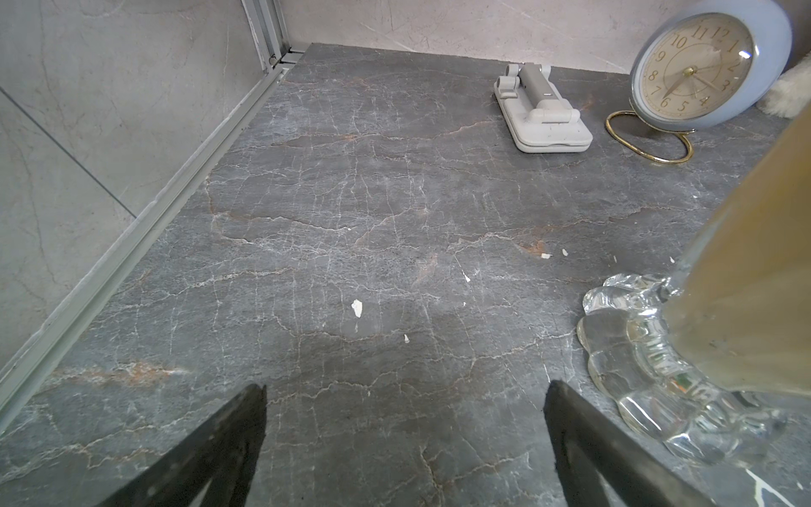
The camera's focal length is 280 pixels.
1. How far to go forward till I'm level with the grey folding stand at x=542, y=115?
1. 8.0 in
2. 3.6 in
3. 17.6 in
1
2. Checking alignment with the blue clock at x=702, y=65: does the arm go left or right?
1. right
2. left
1
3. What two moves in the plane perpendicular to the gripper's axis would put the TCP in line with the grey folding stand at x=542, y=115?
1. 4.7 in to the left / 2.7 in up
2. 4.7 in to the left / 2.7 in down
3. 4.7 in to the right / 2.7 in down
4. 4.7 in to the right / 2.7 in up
4
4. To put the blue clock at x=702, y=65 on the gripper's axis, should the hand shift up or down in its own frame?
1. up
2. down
1
